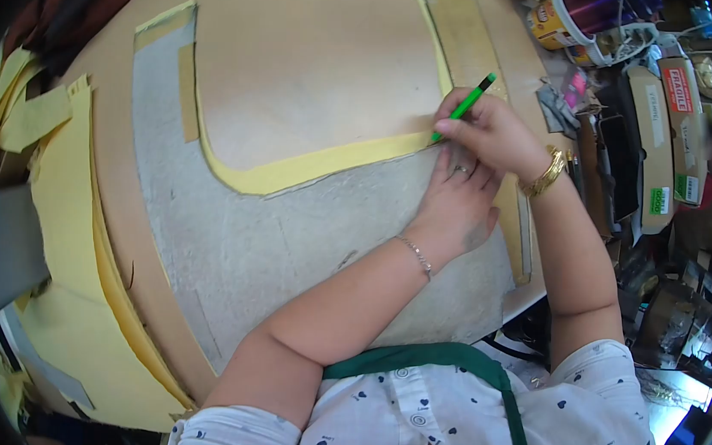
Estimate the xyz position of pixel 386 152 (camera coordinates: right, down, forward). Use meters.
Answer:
(0.031, -0.071, 0.262)

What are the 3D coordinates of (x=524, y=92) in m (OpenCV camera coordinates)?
(0.238, -0.185, 0.285)

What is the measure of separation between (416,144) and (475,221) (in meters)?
0.102

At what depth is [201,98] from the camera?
0.220 meters

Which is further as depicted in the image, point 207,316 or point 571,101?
point 571,101

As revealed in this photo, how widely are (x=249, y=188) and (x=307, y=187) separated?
0.059m

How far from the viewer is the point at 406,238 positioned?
0.810 ft

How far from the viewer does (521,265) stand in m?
0.318

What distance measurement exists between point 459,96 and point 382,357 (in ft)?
0.839

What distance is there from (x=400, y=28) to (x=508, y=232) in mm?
292

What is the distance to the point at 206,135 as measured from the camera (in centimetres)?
22.9

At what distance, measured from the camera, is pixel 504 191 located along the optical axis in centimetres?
30.5

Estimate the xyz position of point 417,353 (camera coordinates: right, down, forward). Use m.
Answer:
(0.058, 0.126, 0.227)

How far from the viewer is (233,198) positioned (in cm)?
24.0

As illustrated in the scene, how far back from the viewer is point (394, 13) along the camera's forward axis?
237mm

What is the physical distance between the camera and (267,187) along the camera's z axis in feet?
0.818

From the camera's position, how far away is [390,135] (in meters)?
0.265

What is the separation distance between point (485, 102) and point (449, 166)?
0.091 m

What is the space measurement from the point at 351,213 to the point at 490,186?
15.9 cm
